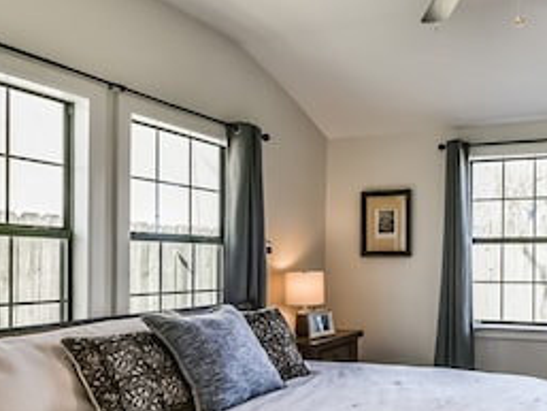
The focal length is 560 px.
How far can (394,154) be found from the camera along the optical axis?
4.68 meters

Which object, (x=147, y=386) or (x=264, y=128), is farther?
(x=264, y=128)

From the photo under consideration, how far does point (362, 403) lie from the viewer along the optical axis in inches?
95.0

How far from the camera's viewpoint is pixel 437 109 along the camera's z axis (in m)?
4.25

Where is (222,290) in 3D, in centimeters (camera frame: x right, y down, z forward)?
(-29, 58, 390)

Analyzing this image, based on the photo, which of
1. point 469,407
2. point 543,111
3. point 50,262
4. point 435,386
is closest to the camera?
point 469,407

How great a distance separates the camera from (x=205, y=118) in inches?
149

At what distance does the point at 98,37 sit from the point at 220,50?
35.2 inches

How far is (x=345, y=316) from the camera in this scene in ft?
16.0

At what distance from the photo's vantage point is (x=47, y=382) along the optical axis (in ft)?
7.60

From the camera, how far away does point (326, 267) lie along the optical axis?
16.3 feet

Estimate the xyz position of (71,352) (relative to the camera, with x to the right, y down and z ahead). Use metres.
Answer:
(-0.73, 0.58, 2.40)

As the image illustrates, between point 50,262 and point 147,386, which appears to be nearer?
point 147,386

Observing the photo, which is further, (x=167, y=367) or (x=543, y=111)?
(x=543, y=111)

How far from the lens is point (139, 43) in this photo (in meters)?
3.50

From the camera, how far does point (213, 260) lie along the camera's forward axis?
12.9ft

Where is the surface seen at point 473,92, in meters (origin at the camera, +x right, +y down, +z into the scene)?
(1.45, -0.83, 3.92)

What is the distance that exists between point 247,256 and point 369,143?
1.64 metres

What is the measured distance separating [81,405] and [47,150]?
1369mm

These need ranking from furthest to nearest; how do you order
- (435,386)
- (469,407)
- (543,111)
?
(543,111) > (435,386) > (469,407)

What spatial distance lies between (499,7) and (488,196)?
1.63 m

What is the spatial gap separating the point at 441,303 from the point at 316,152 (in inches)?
66.5

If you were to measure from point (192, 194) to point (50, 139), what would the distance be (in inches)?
35.4
